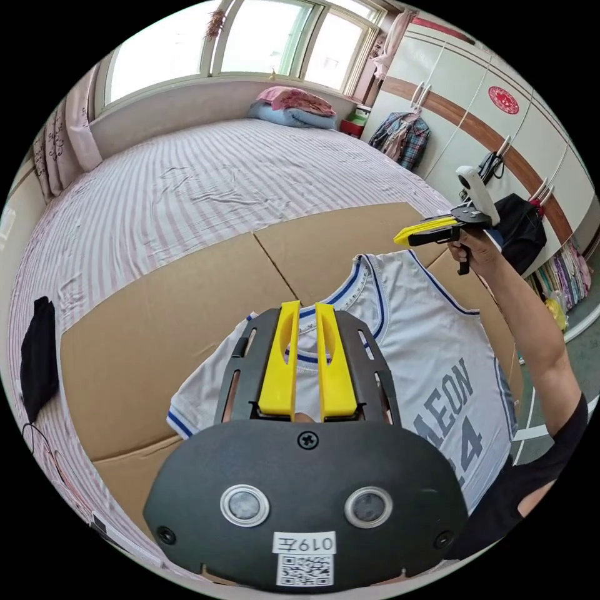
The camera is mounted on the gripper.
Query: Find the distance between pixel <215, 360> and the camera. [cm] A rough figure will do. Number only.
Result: 18
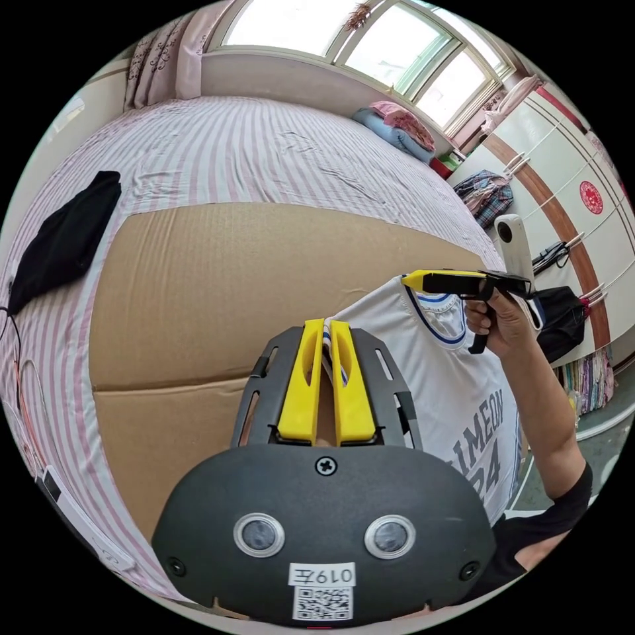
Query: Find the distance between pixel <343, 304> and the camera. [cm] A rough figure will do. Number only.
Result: 22
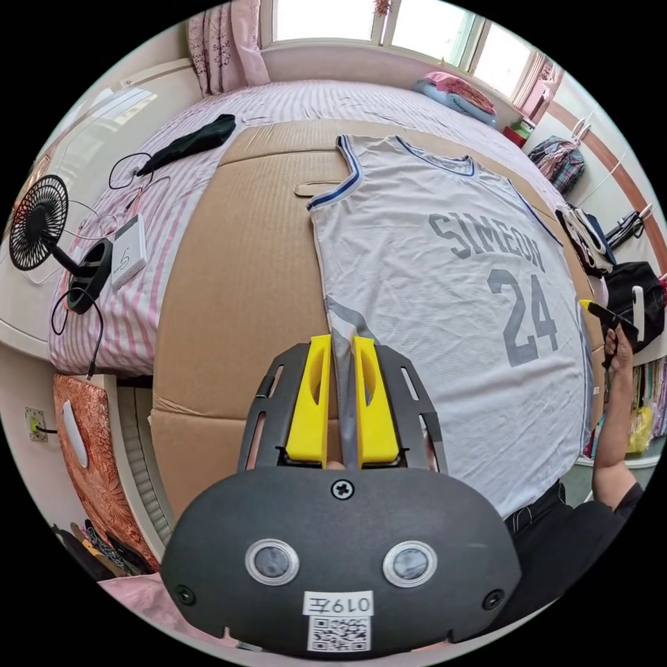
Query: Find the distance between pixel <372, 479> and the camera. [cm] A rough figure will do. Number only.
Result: 5
